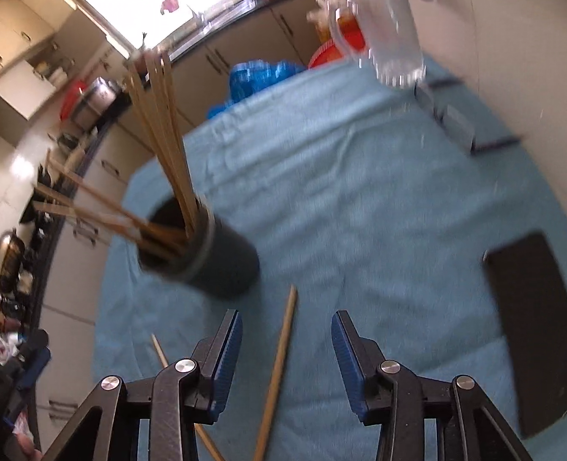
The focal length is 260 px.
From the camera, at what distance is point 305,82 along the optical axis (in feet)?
1.33

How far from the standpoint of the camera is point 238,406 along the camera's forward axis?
20.3 cm

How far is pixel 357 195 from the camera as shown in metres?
0.25

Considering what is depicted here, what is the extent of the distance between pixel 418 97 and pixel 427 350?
300mm

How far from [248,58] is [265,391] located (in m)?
1.38

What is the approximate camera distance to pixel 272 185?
31.5cm

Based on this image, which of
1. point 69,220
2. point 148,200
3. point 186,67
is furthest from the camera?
point 186,67

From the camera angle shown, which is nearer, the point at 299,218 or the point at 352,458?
the point at 352,458

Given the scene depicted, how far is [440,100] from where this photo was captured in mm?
258

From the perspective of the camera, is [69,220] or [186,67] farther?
[186,67]

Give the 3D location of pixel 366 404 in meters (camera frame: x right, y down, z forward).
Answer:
(0.024, 0.051, 0.061)

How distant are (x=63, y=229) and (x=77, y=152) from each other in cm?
58.6

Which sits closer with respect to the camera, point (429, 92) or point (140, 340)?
point (429, 92)

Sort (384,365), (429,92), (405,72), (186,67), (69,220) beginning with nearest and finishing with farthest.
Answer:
(384,365)
(429,92)
(405,72)
(69,220)
(186,67)

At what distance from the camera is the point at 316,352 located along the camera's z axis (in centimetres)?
20.0

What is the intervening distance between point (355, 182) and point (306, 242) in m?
0.08

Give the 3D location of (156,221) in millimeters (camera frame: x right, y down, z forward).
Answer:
(-122, -10, 229)

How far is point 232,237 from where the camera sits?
236 millimetres

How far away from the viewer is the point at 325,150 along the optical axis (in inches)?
11.92

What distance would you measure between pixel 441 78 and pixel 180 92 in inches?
52.66

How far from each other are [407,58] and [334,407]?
415mm

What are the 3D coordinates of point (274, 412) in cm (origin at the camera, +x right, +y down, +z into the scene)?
(-0.8, 15.8, 18.6)

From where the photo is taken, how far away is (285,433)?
0.17 metres
